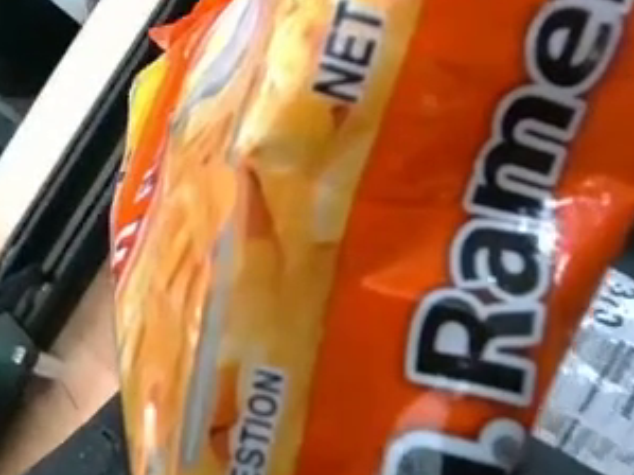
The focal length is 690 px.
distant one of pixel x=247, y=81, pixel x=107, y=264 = pixel x=107, y=264
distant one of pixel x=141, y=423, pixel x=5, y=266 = pixel x=5, y=266
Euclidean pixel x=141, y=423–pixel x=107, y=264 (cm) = 34
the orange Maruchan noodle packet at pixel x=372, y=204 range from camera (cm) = 6
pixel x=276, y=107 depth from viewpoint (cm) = 6
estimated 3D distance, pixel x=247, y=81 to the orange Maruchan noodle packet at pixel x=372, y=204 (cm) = 2
